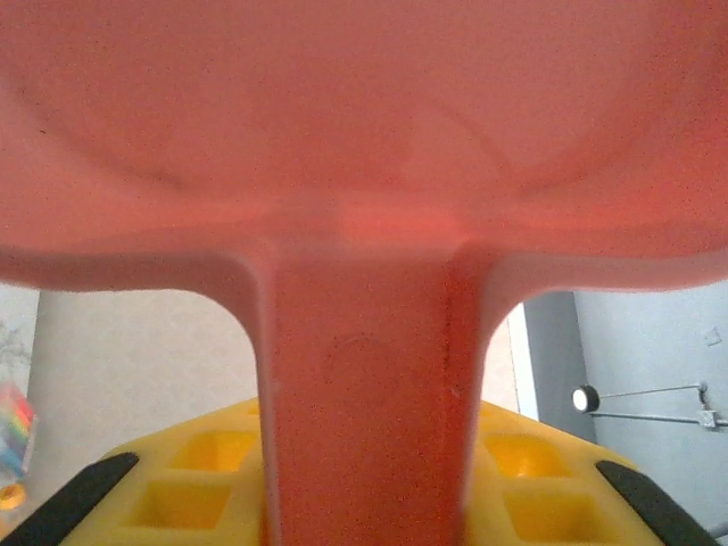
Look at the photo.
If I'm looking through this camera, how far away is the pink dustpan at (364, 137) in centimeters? 7.8 cm
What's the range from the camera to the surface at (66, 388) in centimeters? 76.1 cm
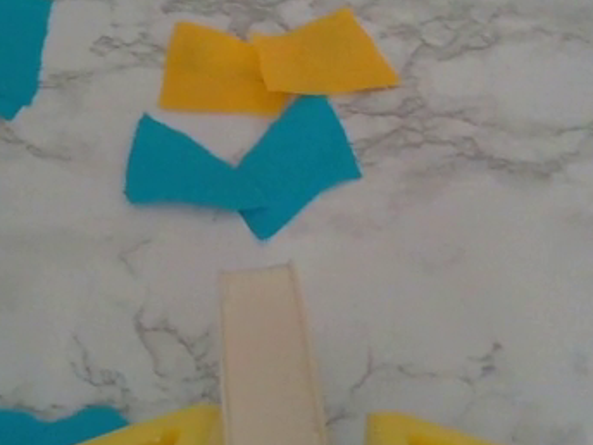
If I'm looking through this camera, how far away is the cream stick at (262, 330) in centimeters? 10.0 cm
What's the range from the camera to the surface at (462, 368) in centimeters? 27.8 cm
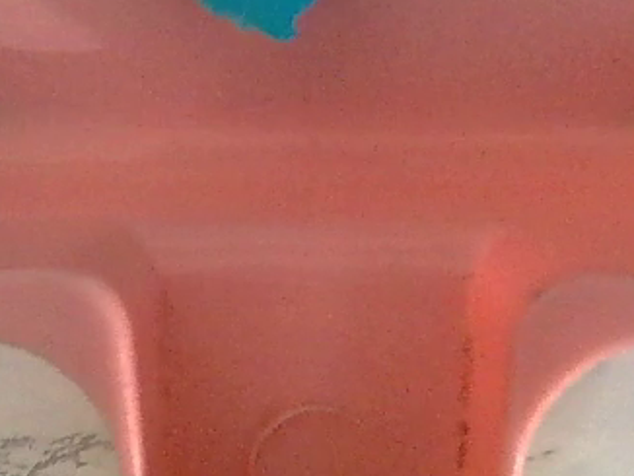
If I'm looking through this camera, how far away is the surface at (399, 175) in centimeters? 6.5 cm
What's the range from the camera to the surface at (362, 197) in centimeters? 6.2 cm
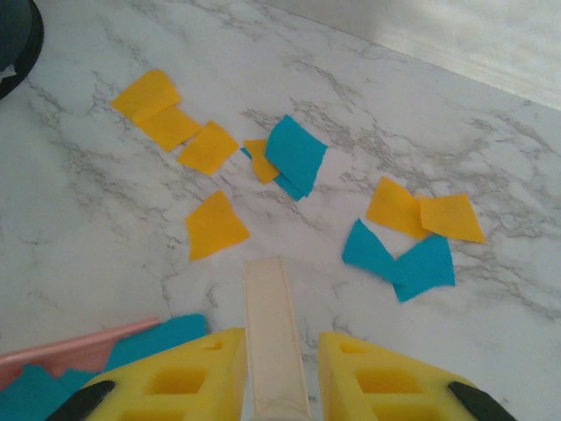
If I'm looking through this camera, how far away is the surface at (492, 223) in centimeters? 33.4 cm
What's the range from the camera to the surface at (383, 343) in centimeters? 27.2 cm
